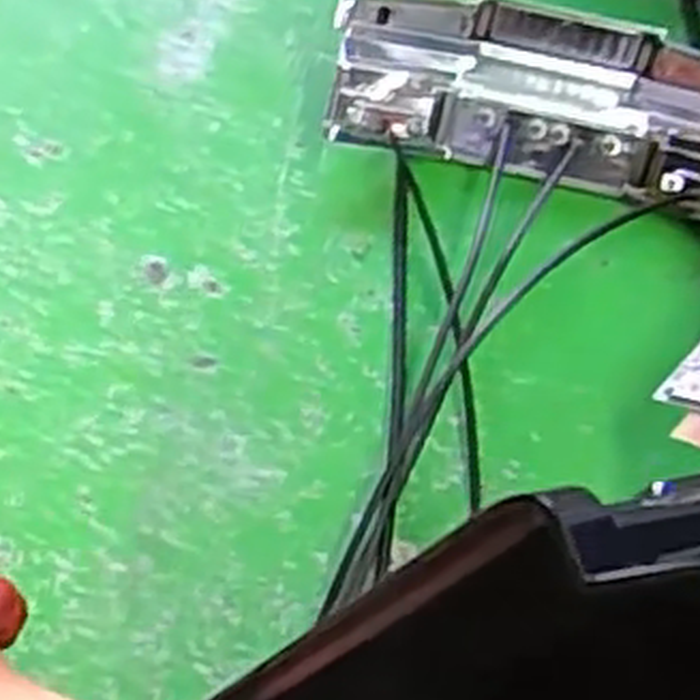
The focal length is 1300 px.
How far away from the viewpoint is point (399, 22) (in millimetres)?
289

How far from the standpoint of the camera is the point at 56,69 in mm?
295

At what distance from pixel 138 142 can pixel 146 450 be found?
2.91 inches

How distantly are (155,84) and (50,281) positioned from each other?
5.6cm

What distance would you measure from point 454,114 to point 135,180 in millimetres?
72

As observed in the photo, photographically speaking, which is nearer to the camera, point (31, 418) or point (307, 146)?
point (31, 418)

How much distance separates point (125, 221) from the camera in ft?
0.92

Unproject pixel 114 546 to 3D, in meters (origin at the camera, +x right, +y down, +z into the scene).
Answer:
(-0.046, 0.038, 0.250)

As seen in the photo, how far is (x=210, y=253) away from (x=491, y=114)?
0.229 feet

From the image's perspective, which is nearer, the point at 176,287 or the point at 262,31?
the point at 176,287

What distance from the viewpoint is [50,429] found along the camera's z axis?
0.26 m

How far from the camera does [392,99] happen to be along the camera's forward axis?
0.28m

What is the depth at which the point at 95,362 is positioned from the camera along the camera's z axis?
26.6cm

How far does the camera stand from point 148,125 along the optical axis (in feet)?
0.95

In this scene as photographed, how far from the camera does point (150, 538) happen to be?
0.25 metres

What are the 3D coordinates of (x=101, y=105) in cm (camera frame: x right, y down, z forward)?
(-5.7, -5.6, 29.1)

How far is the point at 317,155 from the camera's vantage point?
29.0 centimetres

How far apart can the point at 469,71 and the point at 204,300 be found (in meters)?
0.08

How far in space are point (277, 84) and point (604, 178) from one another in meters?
0.08

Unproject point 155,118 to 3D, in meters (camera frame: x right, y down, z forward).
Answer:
(-0.044, -0.053, 0.292)

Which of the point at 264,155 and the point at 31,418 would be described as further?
the point at 264,155
